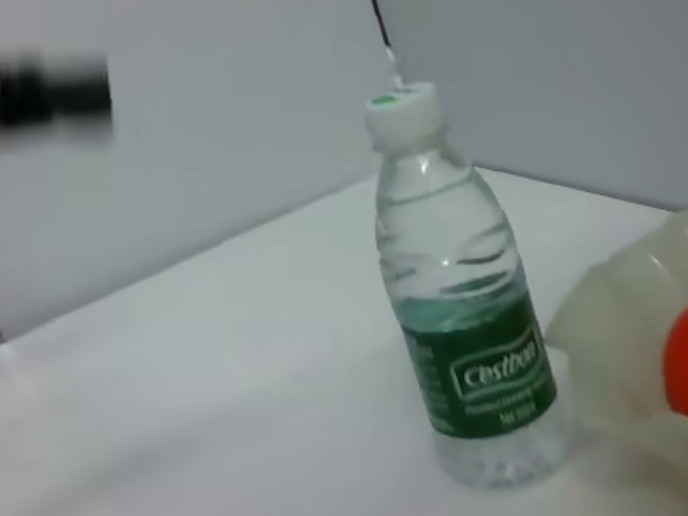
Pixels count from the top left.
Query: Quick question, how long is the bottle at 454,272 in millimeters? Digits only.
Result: 181
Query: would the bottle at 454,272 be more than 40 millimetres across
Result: yep
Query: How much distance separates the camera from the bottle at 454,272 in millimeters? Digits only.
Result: 433
